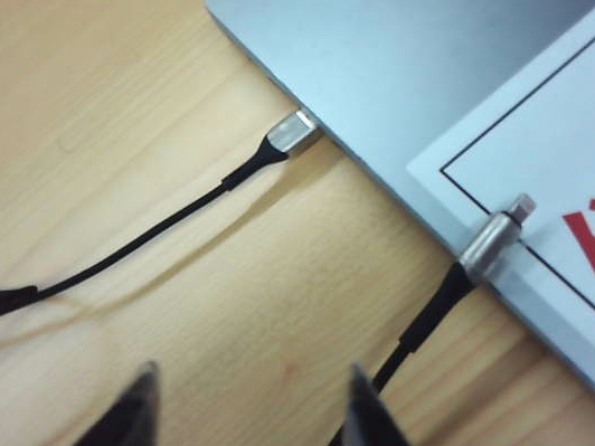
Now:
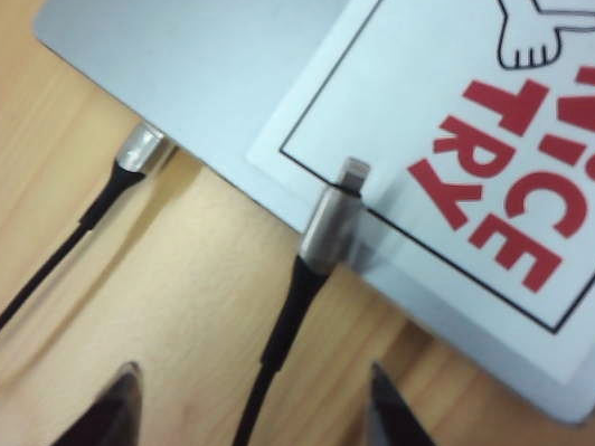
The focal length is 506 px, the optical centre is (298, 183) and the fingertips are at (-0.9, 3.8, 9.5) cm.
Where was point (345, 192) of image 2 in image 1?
[513, 221]
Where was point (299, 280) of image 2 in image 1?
[451, 284]
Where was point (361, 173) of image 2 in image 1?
[527, 209]
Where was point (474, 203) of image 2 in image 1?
out of view
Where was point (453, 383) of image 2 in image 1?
[551, 401]
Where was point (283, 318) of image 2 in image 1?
[429, 311]
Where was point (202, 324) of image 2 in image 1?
[316, 299]
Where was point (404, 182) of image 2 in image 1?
[557, 227]
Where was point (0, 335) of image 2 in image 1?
[111, 266]
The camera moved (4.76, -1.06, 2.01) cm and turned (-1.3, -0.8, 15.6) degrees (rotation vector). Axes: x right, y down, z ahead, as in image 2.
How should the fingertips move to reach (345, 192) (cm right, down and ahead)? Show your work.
Match in image 1: (513, 221)
Lens distortion: small
With the camera's turn undone = (513, 221) rotated by (1.3, 0.8, -15.6) degrees = (522, 149)
Disparity in x = 522 − 345 = 177 px
Pixels from centre = 522 − 298 = 224 px
Depth = (focal length × move right − pixels from centre × move ahead) ÷ disparity = (506 × 4.76 − 224 × 2.01) ÷ 177 = (2408.56 − 450.24) ÷ 177 = 1958.32 ÷ 177 = 11.1 cm
Right of the camera = (x − centre x) × depth ÷ focal length = (345 − 298) × 11.1 ÷ 506 = 1.0 cm
Down from the camera = (y − centre y) × depth ÷ focal length = (192 − 183) × 11.1 ÷ 506 = 0.2 cm
Offset = (right, down, depth) − fingertips = (1.0, 0.2, 11.1) − (-0.9, 3.8, 9.5) = (1.9, -3.6, 1.6) cm
Would closing now pinch that exact spot? no
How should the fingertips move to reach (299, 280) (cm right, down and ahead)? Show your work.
Match in image 1: (451, 284)
Lens distortion: small
With the camera's turn undone = (451, 284) rotated by (1.3, 0.8, -15.6) degrees = (478, 227)
Disparity in x = 478 − 299 = 179 px
Pixels from centre = 478 − 298 = 180 px
Depth = (focal length × move right − pixels from centre × move ahead) ÷ disparity = (506 × 4.76 − 180 × 2.01) ÷ 179 = (2408.56 − 361.8) ÷ 179 = 2046.76 ÷ 179 = 11.4 cm
Right of the camera = (x − centre x) × depth ÷ focal length = (299 − 298) × 11.4 ÷ 506 = 0.0 cm
Down from the camera = (y − centre y) × depth ÷ focal length = (280 − 183) × 11.4 ÷ 506 = 2.2 cm
Offset = (right, down, depth) − fingertips = (0.0, 2.2, 11.4) − (-0.9, 3.8, 9.5) = (0.9, -1.6, 1.9) cm
Would closing now pinch that exact spot? no
